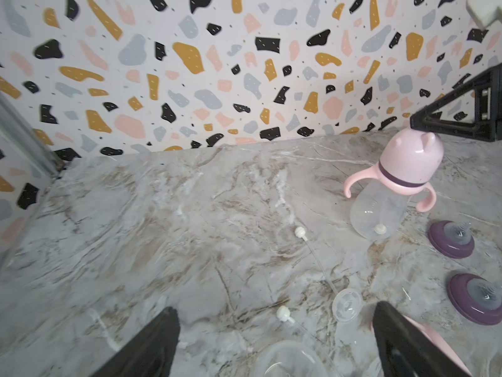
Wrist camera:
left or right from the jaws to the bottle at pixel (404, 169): Right.
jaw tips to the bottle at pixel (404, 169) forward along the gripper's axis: 18.5 centimeters.
